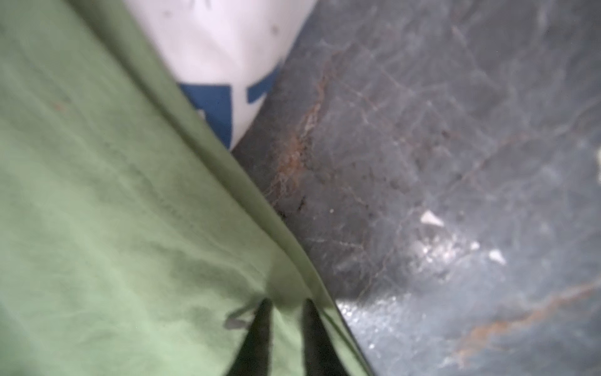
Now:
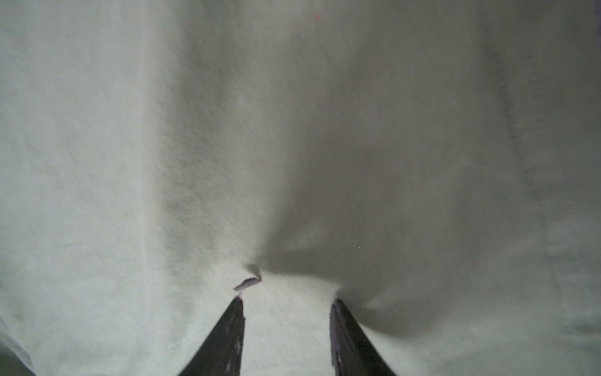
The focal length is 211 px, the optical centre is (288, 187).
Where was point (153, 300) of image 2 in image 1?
out of view
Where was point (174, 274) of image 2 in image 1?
out of view
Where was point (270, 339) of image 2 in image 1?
out of view
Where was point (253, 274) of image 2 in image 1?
out of view
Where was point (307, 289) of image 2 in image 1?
out of view
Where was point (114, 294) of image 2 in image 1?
out of view
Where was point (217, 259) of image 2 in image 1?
out of view
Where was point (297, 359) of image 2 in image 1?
out of view
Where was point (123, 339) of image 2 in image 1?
out of view
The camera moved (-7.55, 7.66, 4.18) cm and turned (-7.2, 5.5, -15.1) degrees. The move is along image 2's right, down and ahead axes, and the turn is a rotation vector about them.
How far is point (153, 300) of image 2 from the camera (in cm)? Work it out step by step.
In image 1: out of view, so can't triangulate
Depth ≈ 14.4 cm
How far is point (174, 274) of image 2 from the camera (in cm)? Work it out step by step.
In image 1: out of view, so can't triangulate
Depth ≈ 13.1 cm
